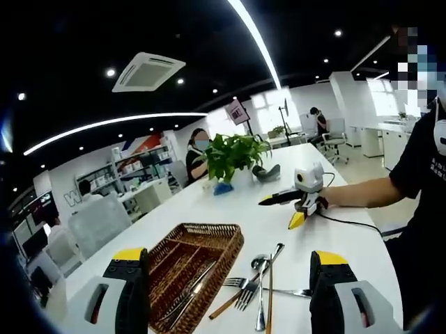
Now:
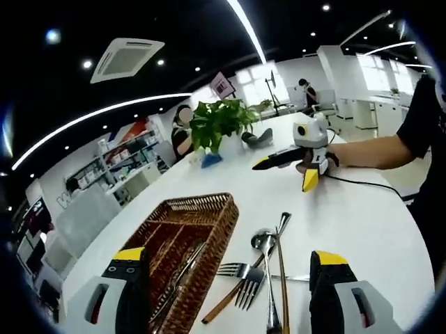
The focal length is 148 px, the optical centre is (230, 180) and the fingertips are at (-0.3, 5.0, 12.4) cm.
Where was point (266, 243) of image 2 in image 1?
[262, 265]
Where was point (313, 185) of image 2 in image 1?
[299, 224]
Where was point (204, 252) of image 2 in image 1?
[216, 267]
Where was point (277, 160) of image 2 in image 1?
[279, 198]
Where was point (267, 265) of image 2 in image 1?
[260, 281]
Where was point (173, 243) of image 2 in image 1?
[191, 259]
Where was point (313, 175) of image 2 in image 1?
[300, 217]
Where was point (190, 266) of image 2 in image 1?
[203, 277]
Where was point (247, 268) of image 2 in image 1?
[246, 281]
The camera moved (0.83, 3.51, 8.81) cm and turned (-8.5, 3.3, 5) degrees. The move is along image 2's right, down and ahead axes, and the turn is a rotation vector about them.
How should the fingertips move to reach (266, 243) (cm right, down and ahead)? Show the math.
Same point in image 1: (262, 265)
Lens distortion: too large to triangulate
Depth ≈ 22.1 cm
Right of the camera ≈ 5.8 cm
Down from the camera ≈ 10.4 cm
Offset = (right, down, depth) − fingertips = (5.8, 10.4, 22.1) − (-0.3, 5.0, 12.4) = (6.1, 5.4, 9.7) cm
Is that point where the fingertips would close? no
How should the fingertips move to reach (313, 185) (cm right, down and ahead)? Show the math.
Same point in image 1: (299, 224)
Lens distortion: too large to triangulate
Depth ≈ 21.1 cm
Right of the camera ≈ 13.4 cm
Down from the camera ≈ 0.8 cm
Offset = (right, down, depth) − fingertips = (13.4, 0.8, 21.1) − (-0.3, 5.0, 12.4) = (13.7, -4.2, 8.7) cm
Is that point where the fingertips would close? no
